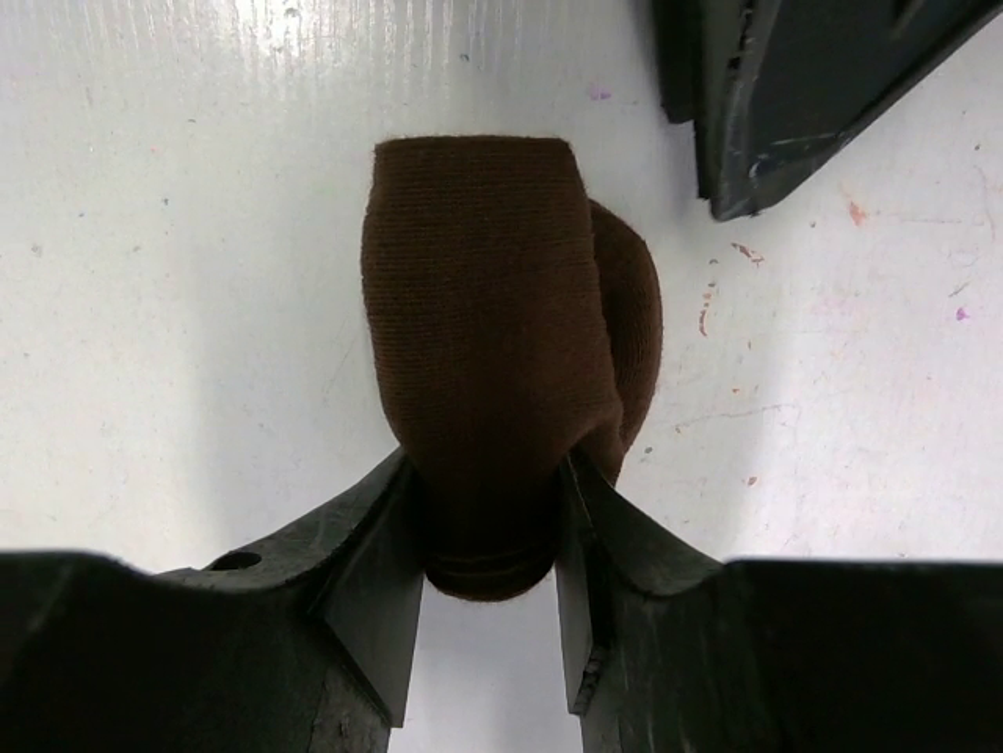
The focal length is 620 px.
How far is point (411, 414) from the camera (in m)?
0.112
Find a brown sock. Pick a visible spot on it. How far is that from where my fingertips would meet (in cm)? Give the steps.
Where the fingertips would meet: pixel (492, 450), depth ≈ 14.9 cm
Brown sock: pixel (513, 306), depth ≈ 10.6 cm
Forward = object depth - fingertip depth = 10.6 - 14.9 = -4.3 cm
Right of the fingertips ≈ 0.5 cm
Down from the fingertips ≈ -3.0 cm
Total distance = sqrt(forward^2 + right^2 + down^2) = sqrt((-4.3)^2 + 0.5^2 + (-3.0)^2) = 5.3 cm
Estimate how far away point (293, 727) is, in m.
0.067
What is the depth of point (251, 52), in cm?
12.5
